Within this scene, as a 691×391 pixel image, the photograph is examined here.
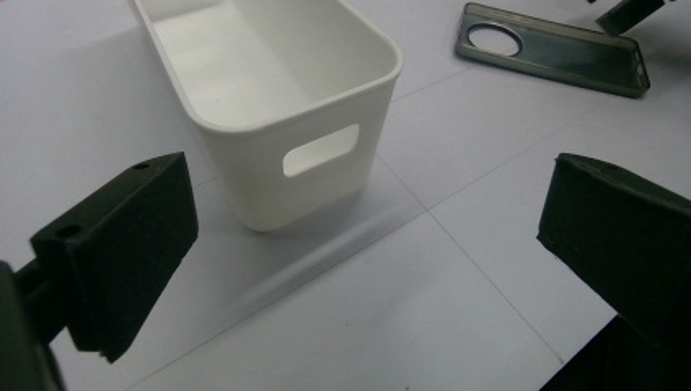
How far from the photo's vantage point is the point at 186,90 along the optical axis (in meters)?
0.28

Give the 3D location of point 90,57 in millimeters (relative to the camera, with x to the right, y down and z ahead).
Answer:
(-213, -115, 293)

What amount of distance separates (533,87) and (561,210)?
26.3cm

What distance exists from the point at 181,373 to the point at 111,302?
131 mm

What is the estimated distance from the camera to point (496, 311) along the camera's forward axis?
0.634 ft

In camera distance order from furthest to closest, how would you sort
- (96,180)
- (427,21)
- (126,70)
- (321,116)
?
(427,21) > (126,70) > (96,180) > (321,116)

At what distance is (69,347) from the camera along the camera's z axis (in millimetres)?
171

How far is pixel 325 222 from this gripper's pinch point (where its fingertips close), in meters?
0.11

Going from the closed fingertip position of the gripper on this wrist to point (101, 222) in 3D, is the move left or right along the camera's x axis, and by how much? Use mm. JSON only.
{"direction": "left", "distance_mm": 46}

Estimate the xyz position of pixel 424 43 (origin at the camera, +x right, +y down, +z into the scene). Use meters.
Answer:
(0.074, -0.143, 0.329)

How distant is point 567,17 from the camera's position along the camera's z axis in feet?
1.21

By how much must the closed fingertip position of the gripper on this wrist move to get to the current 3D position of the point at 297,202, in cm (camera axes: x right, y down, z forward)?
(-3.1, 0.9, 8.9)

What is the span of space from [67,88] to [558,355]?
14.80 inches

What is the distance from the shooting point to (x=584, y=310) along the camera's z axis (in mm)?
196

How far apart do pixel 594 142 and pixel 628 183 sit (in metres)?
0.24

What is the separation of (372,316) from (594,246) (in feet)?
0.43

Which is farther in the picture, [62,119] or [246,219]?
[62,119]

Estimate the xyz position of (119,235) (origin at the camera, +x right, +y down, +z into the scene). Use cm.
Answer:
(-4.1, 0.7, 6.3)

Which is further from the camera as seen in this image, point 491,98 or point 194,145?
point 491,98

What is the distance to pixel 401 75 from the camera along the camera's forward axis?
0.30 metres

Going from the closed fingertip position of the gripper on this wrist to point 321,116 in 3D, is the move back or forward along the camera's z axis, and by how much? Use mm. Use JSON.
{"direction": "forward", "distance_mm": 38}

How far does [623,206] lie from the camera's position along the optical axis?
0.07 m

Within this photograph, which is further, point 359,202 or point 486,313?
point 359,202

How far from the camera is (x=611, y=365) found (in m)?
0.18

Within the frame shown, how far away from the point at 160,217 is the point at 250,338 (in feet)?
0.40

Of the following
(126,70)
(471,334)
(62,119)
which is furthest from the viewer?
(126,70)

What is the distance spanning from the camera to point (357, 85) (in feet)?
0.67
